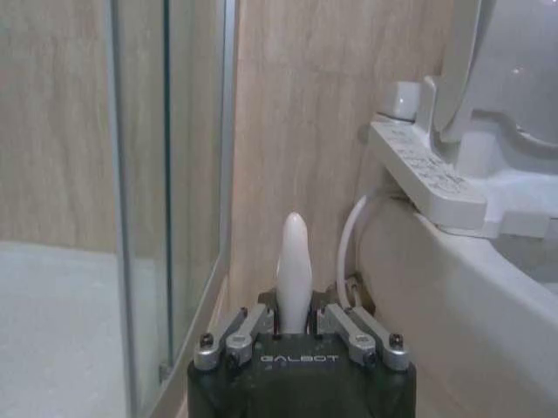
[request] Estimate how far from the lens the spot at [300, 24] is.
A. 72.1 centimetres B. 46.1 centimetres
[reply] A
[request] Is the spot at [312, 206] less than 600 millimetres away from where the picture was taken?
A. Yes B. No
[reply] B
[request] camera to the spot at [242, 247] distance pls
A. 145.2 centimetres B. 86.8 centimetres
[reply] B
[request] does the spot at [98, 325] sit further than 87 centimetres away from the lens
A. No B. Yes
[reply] A
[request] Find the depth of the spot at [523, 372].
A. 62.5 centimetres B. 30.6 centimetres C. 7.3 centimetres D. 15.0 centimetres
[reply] B
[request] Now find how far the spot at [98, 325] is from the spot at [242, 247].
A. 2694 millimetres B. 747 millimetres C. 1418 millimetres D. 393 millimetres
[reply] D
